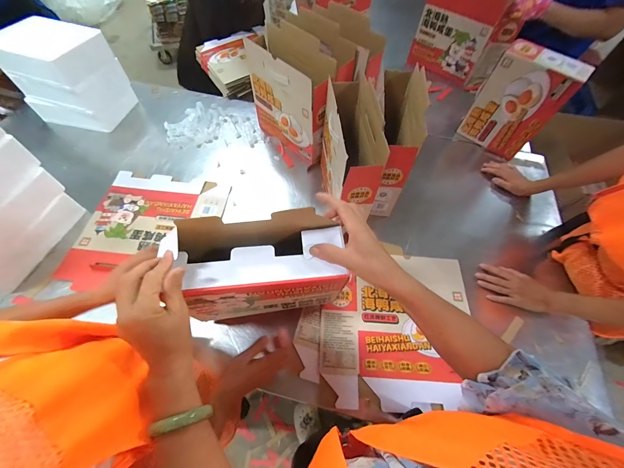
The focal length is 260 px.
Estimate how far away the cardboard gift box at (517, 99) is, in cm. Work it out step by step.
Edge pixels: (555, 51), (487, 151)
True size ≈ 36.1 cm
Size in the image = √((555 - 487)² + (151 - 51)²) = 121 px
Distance from the camera = focal length · true size / size in the image = 260 · 36.1 / 121 = 77.6 cm
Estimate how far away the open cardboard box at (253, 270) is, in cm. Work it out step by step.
Edge pixels: (157, 254), (342, 234)
True size ≈ 31.3 cm
Size in the image = √((342 - 157)² + (254 - 234)²) = 186 px
Distance from the camera = focal length · true size / size in the image = 260 · 31.3 / 186 = 43.8 cm
